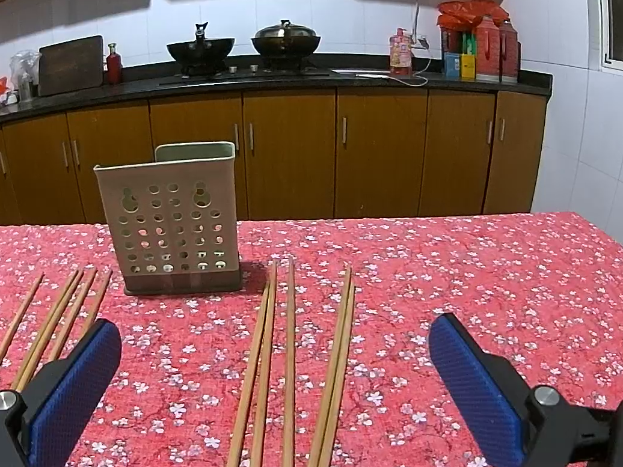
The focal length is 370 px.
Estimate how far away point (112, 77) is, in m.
1.777
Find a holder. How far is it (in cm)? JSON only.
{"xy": [169, 226], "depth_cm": 34.6}
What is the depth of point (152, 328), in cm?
32.5
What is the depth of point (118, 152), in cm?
145.4
